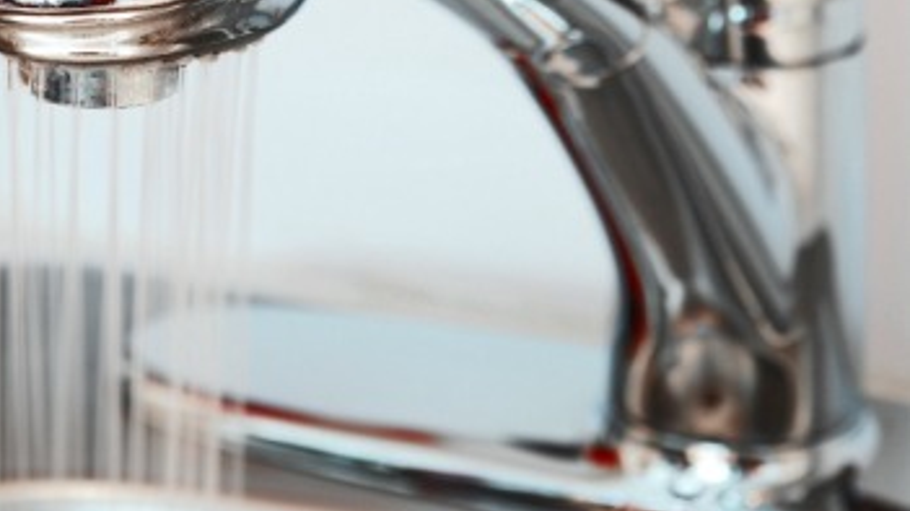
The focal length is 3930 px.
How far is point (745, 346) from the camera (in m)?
0.956
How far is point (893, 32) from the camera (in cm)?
100.6
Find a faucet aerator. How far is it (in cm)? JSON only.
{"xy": [99, 84], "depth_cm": 78.3}
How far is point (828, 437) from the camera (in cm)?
96.8
